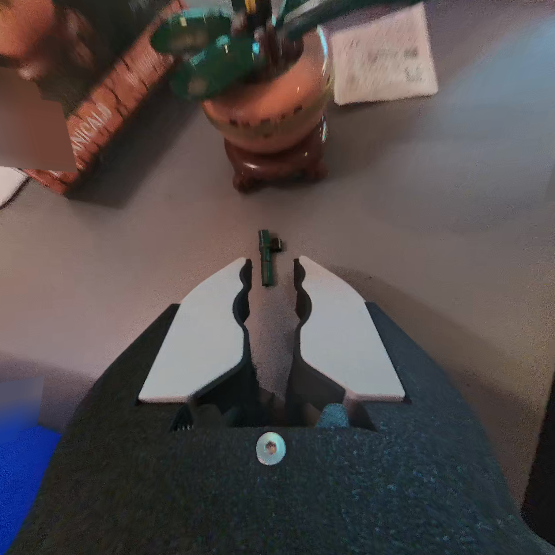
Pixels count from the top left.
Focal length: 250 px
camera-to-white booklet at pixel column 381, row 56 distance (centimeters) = 20.8
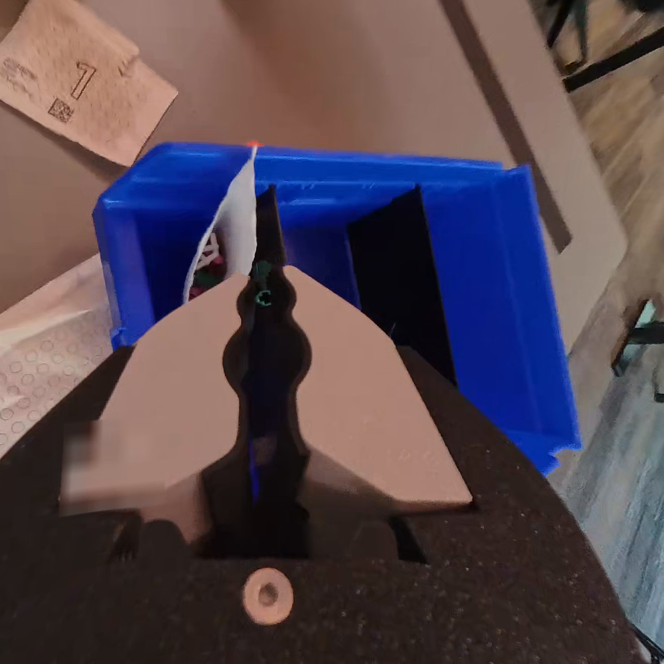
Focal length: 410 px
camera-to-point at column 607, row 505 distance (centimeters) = 210.0
